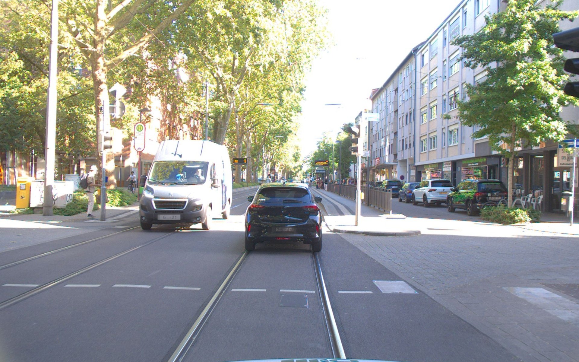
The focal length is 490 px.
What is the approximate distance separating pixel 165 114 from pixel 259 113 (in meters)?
14.2

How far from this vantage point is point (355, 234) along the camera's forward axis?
13874 mm

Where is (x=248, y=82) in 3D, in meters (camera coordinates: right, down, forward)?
(-5.32, -10.75, 57.32)

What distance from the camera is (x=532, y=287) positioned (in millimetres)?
7180

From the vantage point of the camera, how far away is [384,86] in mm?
74040

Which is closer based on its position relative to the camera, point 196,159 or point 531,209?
point 196,159

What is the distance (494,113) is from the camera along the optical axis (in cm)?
1940

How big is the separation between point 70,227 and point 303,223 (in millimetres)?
8222

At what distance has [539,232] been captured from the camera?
49.0 ft

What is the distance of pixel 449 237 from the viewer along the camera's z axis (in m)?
13.2

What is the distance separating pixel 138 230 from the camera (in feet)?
47.2

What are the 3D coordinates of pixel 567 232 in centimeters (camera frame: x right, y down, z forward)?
(833, 157, 1487)

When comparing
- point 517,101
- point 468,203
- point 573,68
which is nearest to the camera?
point 573,68

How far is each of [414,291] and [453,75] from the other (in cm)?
3667

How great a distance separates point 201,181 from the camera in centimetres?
1473

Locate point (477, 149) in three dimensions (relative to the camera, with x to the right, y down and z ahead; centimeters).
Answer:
(1113, -164, 2956)

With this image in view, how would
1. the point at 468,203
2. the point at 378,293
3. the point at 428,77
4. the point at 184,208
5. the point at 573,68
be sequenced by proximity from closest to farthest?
the point at 573,68
the point at 378,293
the point at 184,208
the point at 468,203
the point at 428,77

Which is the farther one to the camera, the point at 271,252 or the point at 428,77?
the point at 428,77

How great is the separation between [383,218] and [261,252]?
9021mm

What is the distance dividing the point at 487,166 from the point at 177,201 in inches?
1235

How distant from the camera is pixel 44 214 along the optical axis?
17995 mm

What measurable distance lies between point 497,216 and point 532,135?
10.8 ft

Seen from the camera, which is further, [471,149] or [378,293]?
[471,149]
